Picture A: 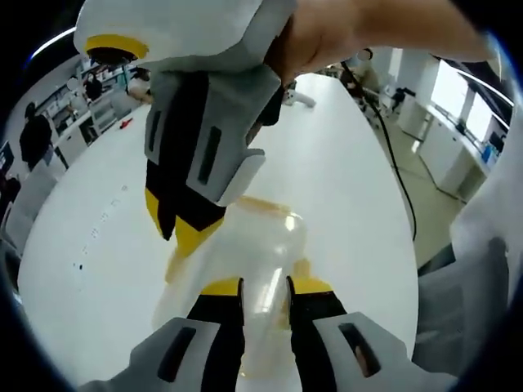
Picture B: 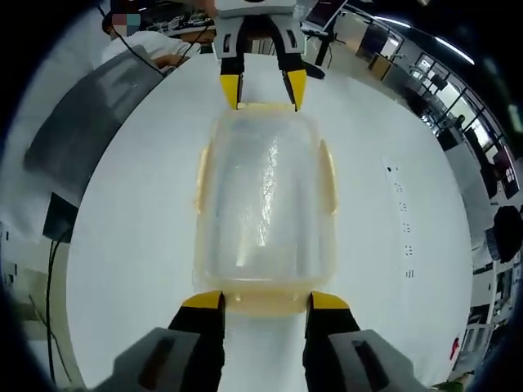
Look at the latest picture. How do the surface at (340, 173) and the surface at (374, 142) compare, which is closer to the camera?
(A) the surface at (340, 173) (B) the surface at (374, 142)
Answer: A
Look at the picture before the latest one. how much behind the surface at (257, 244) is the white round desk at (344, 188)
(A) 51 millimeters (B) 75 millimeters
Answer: B
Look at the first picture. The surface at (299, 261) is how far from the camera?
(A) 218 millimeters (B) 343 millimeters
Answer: A
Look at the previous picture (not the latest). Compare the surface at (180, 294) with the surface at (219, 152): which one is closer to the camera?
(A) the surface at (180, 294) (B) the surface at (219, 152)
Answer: B
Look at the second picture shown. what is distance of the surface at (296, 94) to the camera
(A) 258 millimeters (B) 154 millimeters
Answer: B
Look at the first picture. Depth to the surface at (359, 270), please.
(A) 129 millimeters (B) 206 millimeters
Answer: B
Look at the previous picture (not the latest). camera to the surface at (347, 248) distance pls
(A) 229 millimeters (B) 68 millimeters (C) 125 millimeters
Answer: A
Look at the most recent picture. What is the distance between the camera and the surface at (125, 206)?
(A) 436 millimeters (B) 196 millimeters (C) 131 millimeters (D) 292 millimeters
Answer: B
